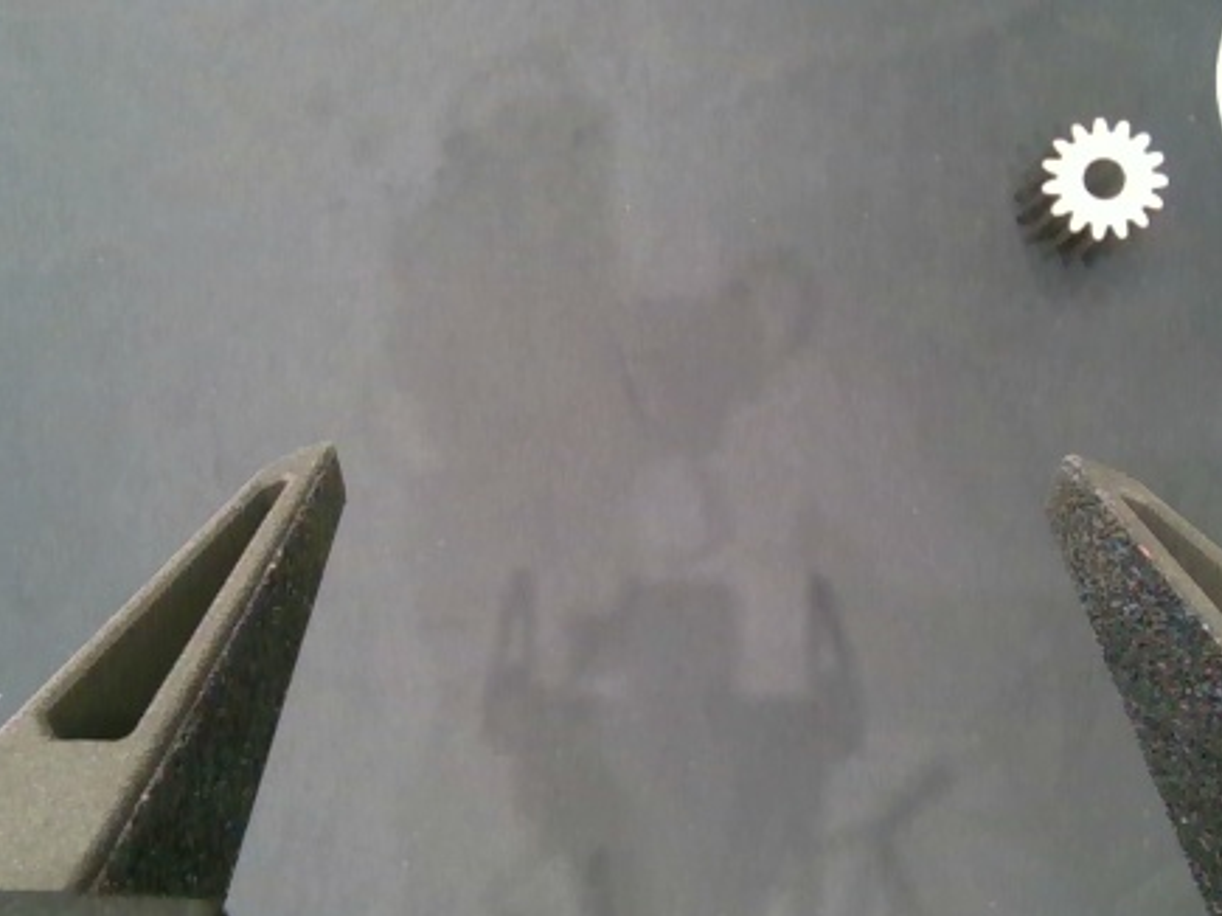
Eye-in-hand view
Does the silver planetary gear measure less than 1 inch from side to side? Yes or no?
no

